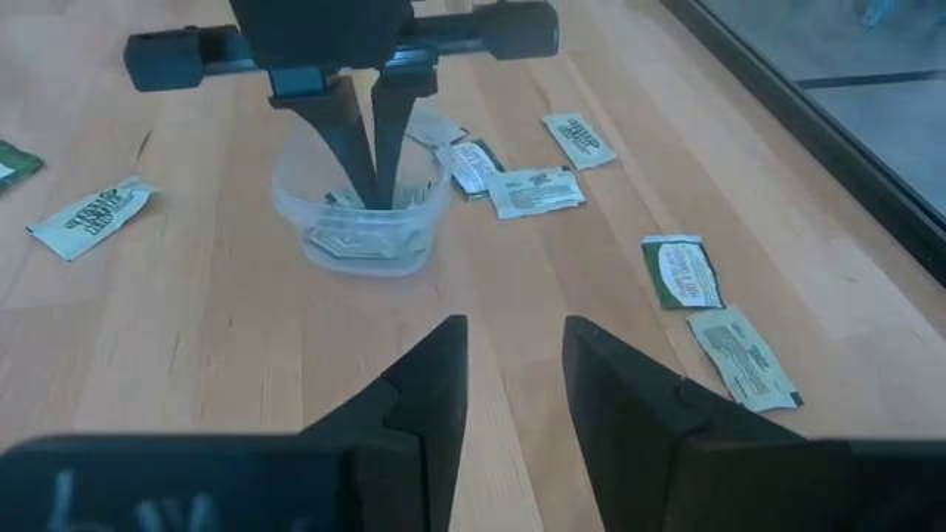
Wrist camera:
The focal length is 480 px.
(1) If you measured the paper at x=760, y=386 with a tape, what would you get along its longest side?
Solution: Around 5.7cm long.
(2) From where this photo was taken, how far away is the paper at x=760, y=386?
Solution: Its depth is about 23.8cm.
